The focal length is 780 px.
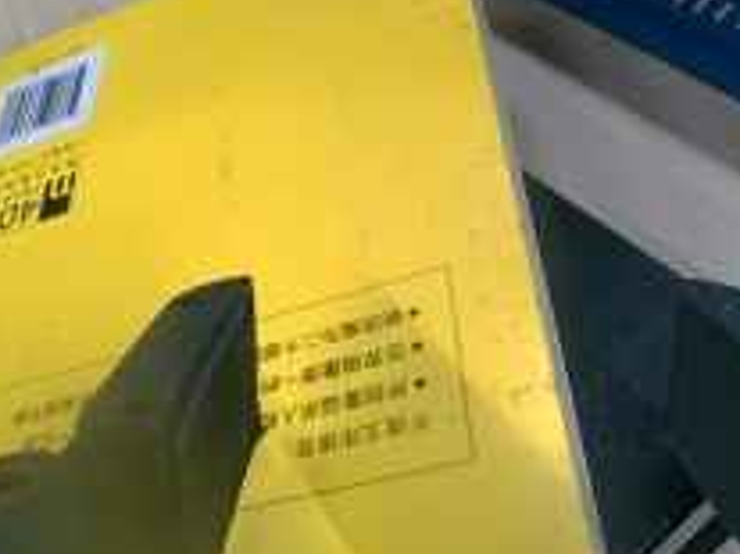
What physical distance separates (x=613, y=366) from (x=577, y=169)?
0.088 metres

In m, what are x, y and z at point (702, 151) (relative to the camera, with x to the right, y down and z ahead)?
(0.083, -0.031, 0.190)

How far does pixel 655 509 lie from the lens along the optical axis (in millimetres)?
111

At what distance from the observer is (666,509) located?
111 mm

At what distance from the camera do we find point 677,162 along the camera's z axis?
191 millimetres

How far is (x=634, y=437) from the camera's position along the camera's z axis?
0.387 feet

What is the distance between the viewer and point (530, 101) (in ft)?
0.723

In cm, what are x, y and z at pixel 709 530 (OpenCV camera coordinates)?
(6.3, 4.7, 14.1)

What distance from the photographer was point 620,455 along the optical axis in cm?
11.7

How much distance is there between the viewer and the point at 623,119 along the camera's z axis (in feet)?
0.672

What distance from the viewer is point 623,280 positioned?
5.29 inches

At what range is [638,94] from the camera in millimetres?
207

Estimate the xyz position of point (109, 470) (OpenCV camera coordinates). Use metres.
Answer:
(-0.022, 0.016, 0.066)
